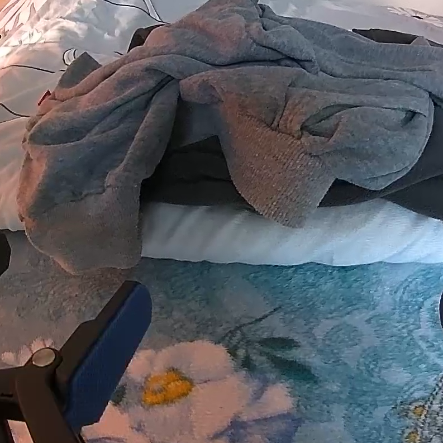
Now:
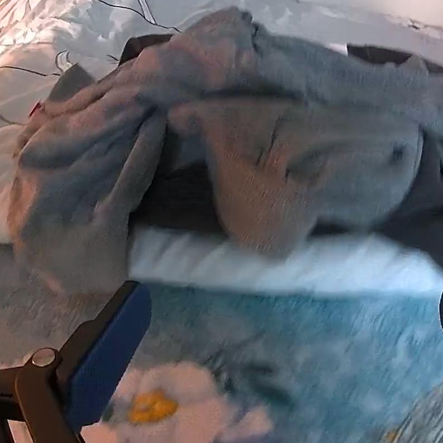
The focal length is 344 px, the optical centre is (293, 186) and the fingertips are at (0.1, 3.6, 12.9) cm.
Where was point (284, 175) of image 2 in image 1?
[297, 137]
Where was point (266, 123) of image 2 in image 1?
[277, 89]
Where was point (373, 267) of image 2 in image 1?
[390, 237]
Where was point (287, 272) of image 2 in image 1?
[304, 242]
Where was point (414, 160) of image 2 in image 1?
[426, 123]
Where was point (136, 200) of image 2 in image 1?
[149, 170]
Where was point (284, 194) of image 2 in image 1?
[299, 156]
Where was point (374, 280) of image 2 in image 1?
[392, 250]
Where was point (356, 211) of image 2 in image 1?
[371, 176]
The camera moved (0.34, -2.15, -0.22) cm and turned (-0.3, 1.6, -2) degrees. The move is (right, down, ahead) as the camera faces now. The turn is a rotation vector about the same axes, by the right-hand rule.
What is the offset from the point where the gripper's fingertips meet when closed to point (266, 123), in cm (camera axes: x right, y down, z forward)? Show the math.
In image 1: (277, 89)
Lens distortion: small
Corrected for the turn = (277, 89) rotated by (0.3, -1.6, 2) degrees = (271, 86)
Parallax in y = 86 − 123 = -37 px
Pixels from centre = 86 − 186 = -100 px
Depth = (focal length × move down − pixels from centre × move ahead) ÷ parallax = (344 × (-2.15) − (-100) × (-0.22)) ÷ (-37) = (-739.6 − 22) ÷ (-37) = -761.6 ÷ (-37) = 20.6 cm
Right of the camera ≈ -1.7 cm
Down from the camera ≈ -3.9 cm
Offset = (right, down, depth) − fingertips = (-1.7, -3.9, 20.6) − (0.1, 3.6, 12.9) = (-1.8, -7.5, 7.7) cm
Between the fingers? no
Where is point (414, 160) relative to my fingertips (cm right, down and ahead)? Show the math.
In image 1: (426, 123)
Lens distortion: large, but it has little effect on this depth
Corrected for the turn = (426, 123) rotated by (0.3, -1.6, 2) degrees = (417, 126)
Parallax in y = 126 − 160 = -34 px
Pixels from centre = 126 − 186 = -60 px
Depth = (focal length × move down − pixels from centre × move ahead) ÷ parallax = (344 × (-2.15) − (-60) × (-0.22)) ÷ (-34) = (-739.6 − 13.2) ÷ (-34) = -752.8 ÷ (-34) = 22.1 cm
Right of the camera ≈ 8.1 cm
Down from the camera ≈ -1.8 cm
Offset = (right, down, depth) − fingertips = (8.1, -1.8, 22.1) − (0.1, 3.6, 12.9) = (8.0, -5.4, 9.2) cm
Between the fingers? no
